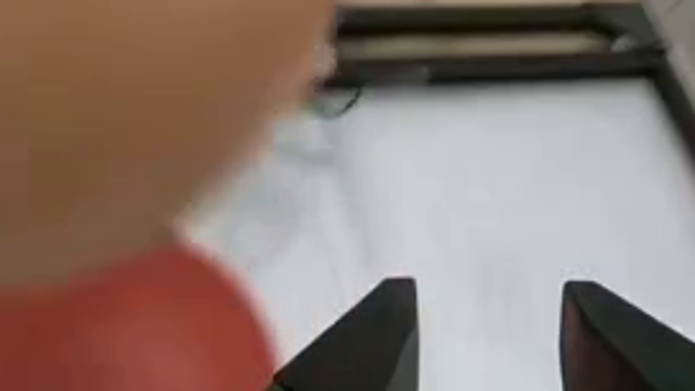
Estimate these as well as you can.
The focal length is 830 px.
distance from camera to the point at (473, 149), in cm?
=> 62.9 centimetres
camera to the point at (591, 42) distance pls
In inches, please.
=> 27.8 inches
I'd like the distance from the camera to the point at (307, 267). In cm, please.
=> 54.8 centimetres
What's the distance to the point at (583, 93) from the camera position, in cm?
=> 68.5 centimetres
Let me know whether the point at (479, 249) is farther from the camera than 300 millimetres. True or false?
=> True
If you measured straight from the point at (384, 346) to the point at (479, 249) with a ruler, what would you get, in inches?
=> 19.7 inches
